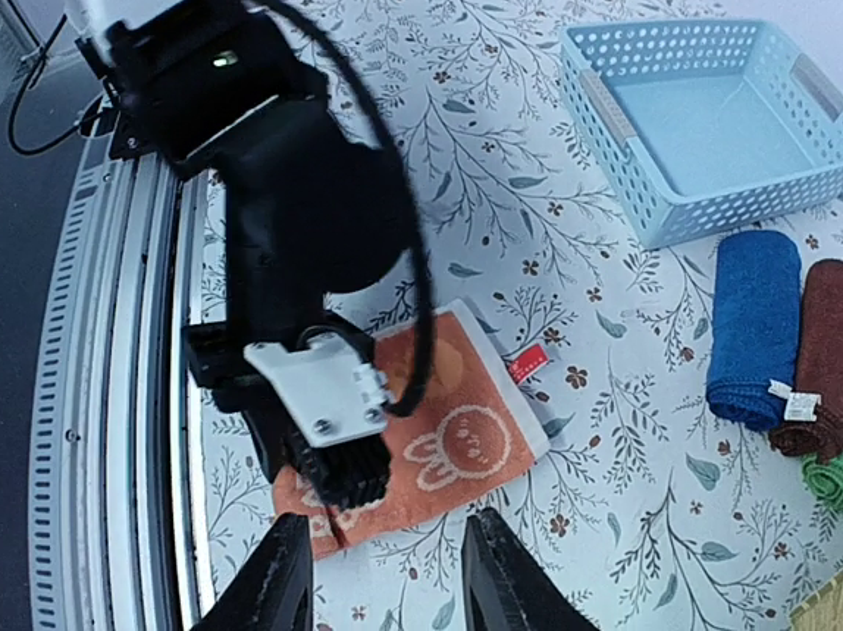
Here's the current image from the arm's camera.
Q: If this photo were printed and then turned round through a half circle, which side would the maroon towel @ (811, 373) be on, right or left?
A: left
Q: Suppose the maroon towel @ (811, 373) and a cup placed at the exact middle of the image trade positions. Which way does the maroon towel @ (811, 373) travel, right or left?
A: left
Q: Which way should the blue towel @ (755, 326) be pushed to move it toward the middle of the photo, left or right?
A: left
